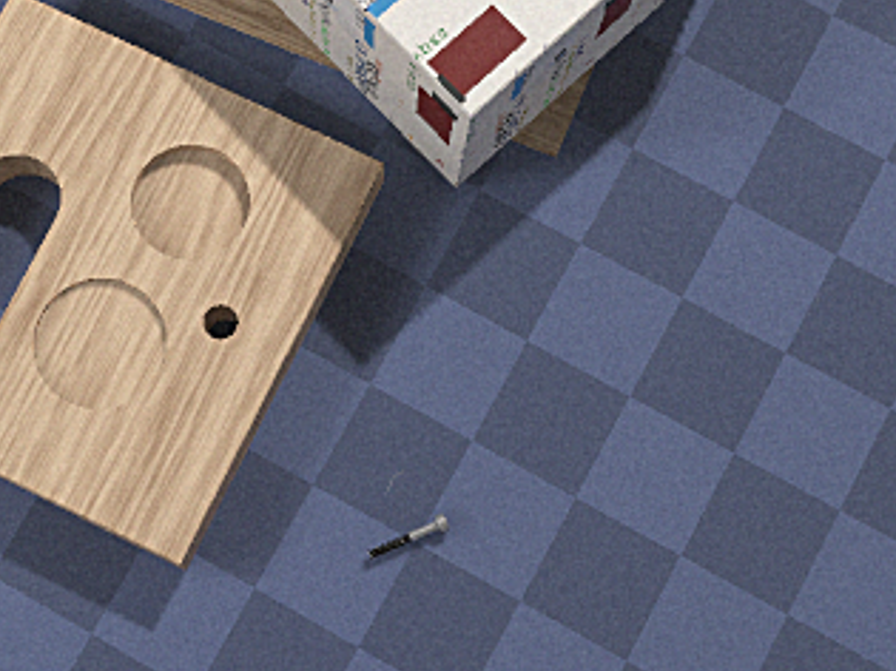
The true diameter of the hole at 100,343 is 5 centimeters.
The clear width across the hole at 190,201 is 5 centimeters.
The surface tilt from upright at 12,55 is 90°.
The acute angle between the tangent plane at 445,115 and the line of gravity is 0°.
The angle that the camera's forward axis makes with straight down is 12°.
